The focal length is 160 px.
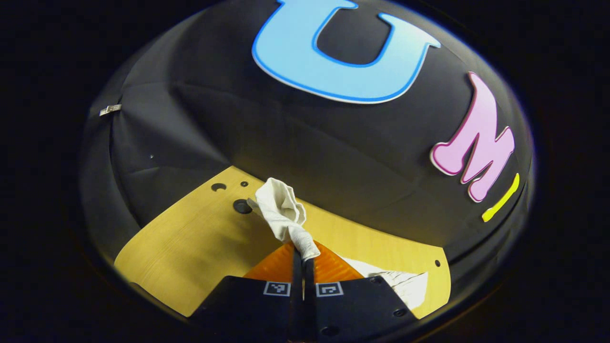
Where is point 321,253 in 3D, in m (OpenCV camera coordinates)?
(0.013, 0.071, 0.105)

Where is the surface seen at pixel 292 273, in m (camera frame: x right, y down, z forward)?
(-0.008, 0.071, 0.078)

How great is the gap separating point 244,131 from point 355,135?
0.250 metres

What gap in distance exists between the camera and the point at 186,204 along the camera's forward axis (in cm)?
30.2

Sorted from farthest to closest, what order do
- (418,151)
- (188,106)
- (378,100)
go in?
(188,106)
(418,151)
(378,100)

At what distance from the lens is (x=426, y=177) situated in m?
0.250

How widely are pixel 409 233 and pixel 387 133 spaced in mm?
425

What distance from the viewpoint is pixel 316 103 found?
0.232 metres

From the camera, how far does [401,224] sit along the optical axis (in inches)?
14.96

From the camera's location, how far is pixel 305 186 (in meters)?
0.404

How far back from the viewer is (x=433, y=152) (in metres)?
0.204

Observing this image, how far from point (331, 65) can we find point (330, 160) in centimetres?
20.9

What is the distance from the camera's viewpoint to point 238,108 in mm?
285

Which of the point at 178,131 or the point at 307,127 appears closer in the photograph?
the point at 307,127

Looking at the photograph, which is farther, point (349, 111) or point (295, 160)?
point (295, 160)

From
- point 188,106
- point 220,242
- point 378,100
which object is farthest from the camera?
point 188,106

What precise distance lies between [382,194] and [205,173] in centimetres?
58.0

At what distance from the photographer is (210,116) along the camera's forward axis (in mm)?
321

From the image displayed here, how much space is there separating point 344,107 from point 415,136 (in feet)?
0.457

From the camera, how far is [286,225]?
14.1 centimetres

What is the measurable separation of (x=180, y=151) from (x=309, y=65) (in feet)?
1.624

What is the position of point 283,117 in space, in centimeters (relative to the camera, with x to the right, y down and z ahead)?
(-4.2, -12.5, 27.2)

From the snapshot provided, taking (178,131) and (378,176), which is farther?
(178,131)
